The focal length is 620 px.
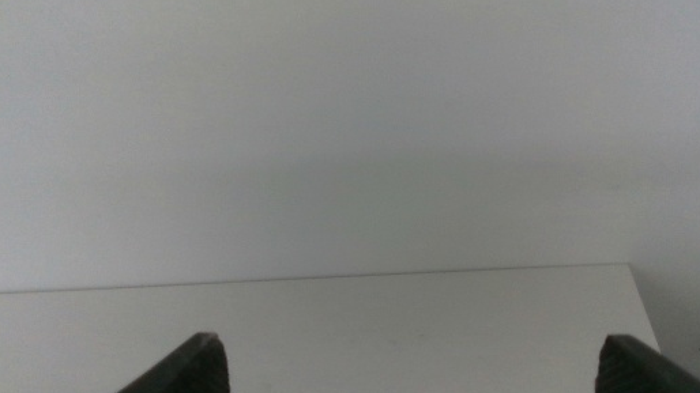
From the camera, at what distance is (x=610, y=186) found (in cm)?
61.4

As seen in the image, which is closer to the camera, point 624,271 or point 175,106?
point 175,106

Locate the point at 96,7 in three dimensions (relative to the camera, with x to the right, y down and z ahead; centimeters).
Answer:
(-20.9, -15.6, 52.7)

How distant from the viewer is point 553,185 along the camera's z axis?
2.024 ft

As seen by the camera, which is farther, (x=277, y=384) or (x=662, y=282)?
(x=662, y=282)

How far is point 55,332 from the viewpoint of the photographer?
2.277ft

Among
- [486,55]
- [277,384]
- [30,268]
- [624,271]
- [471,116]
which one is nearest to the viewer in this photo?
[486,55]

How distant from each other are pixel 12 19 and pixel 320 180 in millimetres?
301

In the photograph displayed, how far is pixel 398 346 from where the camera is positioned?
0.630 metres

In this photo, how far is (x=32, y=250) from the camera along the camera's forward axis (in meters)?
0.725

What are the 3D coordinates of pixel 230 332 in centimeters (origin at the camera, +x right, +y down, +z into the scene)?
(-12.9, 14.7, 67.2)

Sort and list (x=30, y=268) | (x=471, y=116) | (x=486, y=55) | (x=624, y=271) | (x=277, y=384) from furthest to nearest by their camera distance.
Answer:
(x=30, y=268), (x=624, y=271), (x=277, y=384), (x=471, y=116), (x=486, y=55)

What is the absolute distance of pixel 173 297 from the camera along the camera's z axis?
2.365ft

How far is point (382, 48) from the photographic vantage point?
20.95 inches

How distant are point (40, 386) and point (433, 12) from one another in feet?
1.743

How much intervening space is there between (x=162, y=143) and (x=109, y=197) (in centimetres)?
10.2

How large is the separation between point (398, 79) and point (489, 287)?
0.869 ft

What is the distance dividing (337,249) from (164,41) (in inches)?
11.17

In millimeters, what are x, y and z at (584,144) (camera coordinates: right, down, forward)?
(225, -50, 584)

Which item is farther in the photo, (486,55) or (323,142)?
(323,142)

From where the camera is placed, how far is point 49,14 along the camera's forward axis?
21.01 inches

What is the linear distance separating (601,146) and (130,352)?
52.6 cm

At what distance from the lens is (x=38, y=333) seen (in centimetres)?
69.5
